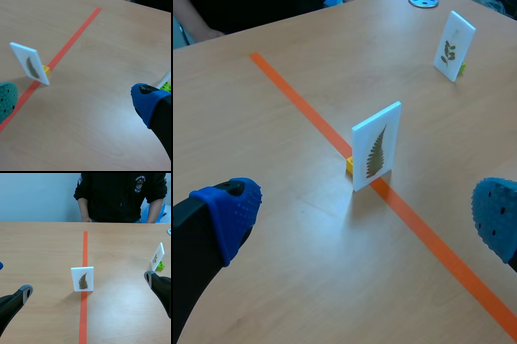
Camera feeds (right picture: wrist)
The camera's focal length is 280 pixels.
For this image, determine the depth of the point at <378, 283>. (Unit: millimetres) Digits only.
287
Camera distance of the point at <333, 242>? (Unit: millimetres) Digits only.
312
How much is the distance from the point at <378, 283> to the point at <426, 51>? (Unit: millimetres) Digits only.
469
